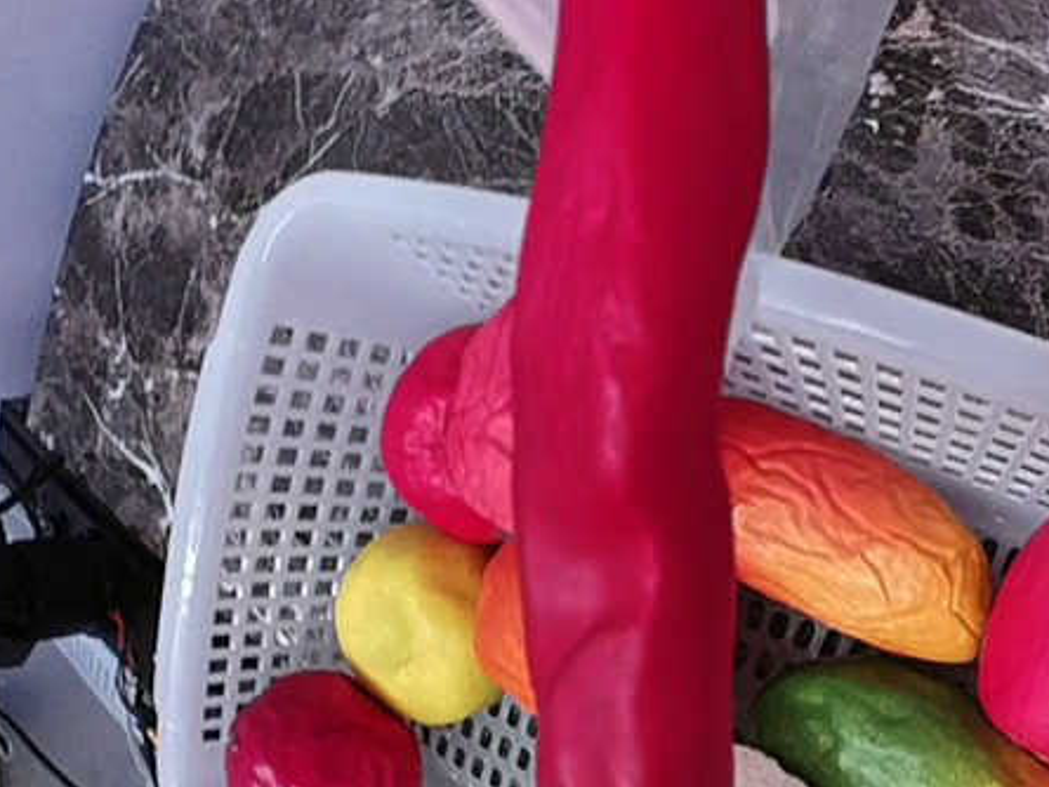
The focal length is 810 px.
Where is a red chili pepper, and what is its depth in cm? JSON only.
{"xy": [656, 140], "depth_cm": 5.6}
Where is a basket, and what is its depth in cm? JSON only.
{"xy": [357, 267], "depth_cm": 24.5}
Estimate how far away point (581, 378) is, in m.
0.061
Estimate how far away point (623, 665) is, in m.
0.065
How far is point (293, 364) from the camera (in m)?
0.253
